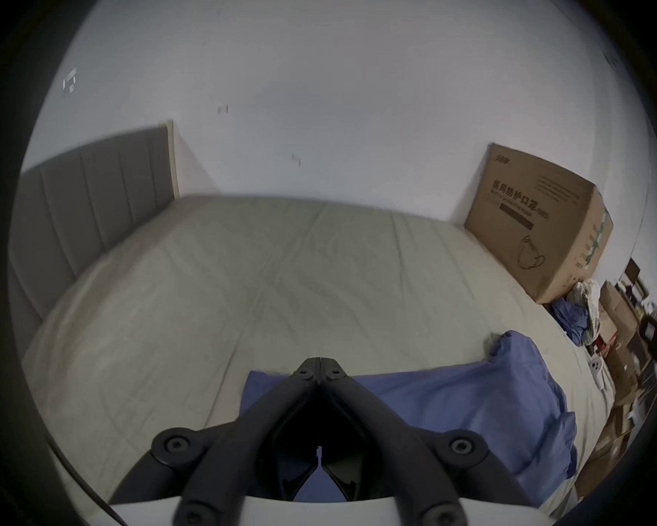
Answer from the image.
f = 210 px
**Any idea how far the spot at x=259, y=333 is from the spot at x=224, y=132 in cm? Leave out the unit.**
84.8

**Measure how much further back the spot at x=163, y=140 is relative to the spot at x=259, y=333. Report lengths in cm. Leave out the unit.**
29.3

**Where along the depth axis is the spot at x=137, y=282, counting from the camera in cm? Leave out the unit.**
32.7

